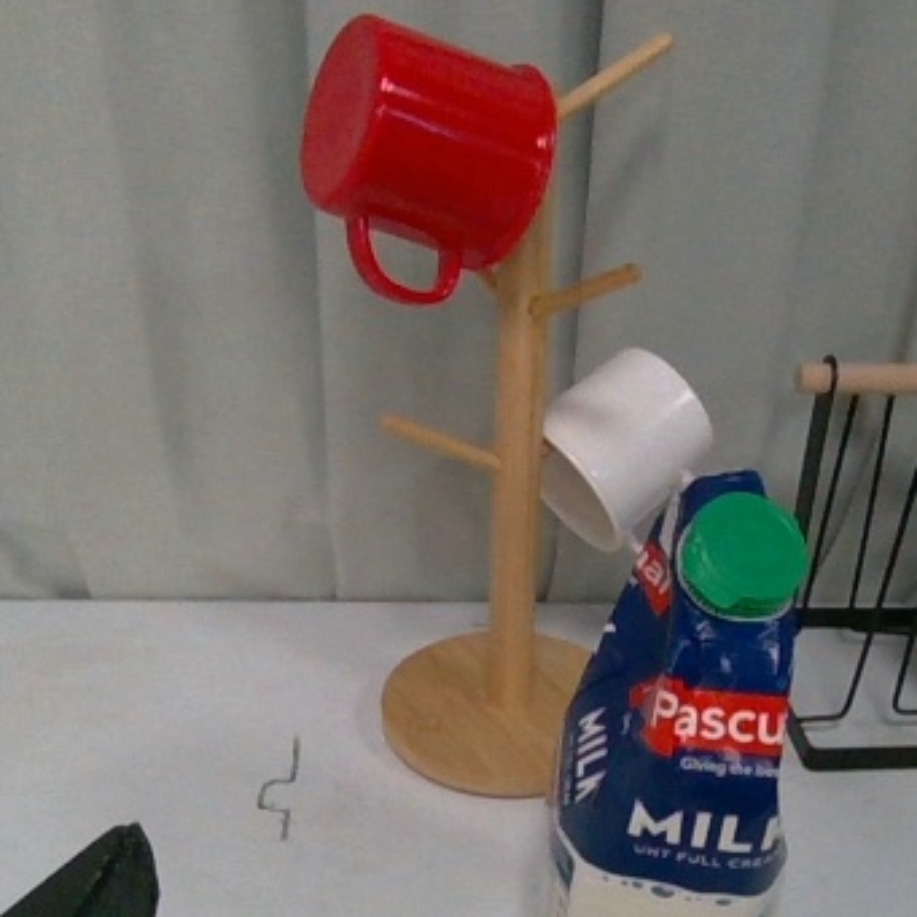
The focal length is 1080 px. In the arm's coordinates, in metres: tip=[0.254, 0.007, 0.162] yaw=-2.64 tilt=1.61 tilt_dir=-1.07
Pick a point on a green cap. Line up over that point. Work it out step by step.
Green cap: pixel (740, 552)
Where the gripper would land: below the image
Gap right in the image ≈ 0.059 m
Gap up in the image ≈ 0.160 m
Image right, in the arm's axes = (cos(yaw), sin(yaw)) = (cos(-2.64), sin(-2.64)) = (-0.877, -0.481)
Image up, in the arm's axes = (-sin(yaw), cos(yaw)) = (0.481, -0.877)
Move = gap right × image right + gap up × image up = 0.059 × (-0.877, -0.481) + 0.160 × (0.481, -0.877) = (0.025, -0.169) m
New position = tip + move = (0.254, 0.007) + (0.025, -0.169) = (0.279, -0.162) m
Distance to move = √(0.025² + (-0.169)²) = 0.171 m
Lined up to begin with (within 0.02 m)? 0.171 ≥ 0.02, so no
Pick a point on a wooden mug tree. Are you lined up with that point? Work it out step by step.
Wooden mug tree: pixel (471, 708)
Where the gripper would land: below the image
Gap right in the image ≈ 0.000 m
Gap up in the image ≈ 0.360 m
Image right, in the arm's axes = (cos(yaw), sin(yaw)) = (cos(-2.64), sin(-2.64)) = (-0.877, -0.481)
Image up, in the arm's axes = (-sin(yaw), cos(yaw)) = (0.481, -0.877)
Move = gap right × image right + gap up × image up = 0.000 × (-0.877, -0.481) + 0.360 × (0.481, -0.877) = (0.173, -0.316) m
New position = tip + move = (0.254, 0.007) + (0.173, -0.316) = (0.427, -0.309) m
Distance to move = √(0.173² + (-0.316)²) = 0.360 m
Lined up (within 0.02 m)? 0.360 ≥ 0.02, so no
